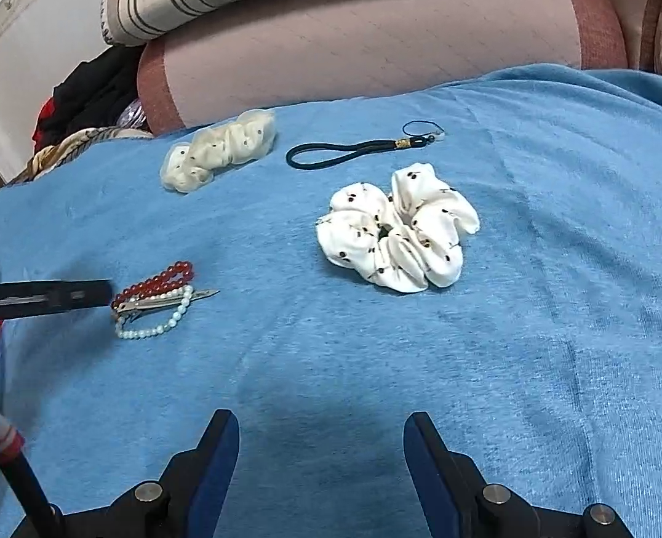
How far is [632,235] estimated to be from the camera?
190 millimetres

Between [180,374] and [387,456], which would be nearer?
[387,456]

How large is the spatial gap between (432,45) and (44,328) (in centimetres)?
56.2

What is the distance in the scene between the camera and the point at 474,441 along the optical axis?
0.477ft

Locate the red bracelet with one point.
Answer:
[155, 284]

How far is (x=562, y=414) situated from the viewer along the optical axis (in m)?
0.14

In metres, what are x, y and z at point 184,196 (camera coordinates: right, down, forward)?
(-0.146, -0.076, 0.357)

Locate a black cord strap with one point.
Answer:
(358, 151)

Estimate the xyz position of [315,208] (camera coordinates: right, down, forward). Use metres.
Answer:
(-0.011, -0.046, 0.288)

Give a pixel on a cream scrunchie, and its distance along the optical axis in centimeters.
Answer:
(219, 148), 35.9 centimeters

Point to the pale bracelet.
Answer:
(160, 322)

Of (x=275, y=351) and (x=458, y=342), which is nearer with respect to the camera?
(x=458, y=342)

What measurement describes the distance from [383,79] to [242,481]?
50.3cm

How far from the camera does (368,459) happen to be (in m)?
0.15

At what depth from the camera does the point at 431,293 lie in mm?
212

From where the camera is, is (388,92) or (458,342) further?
(388,92)

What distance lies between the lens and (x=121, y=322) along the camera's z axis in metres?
0.26

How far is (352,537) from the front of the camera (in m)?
0.13

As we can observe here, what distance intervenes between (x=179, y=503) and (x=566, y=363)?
0.571 feet

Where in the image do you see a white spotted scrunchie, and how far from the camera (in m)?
(398, 234), 0.216 m

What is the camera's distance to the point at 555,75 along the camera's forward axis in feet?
1.25

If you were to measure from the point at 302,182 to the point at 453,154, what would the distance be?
0.428ft
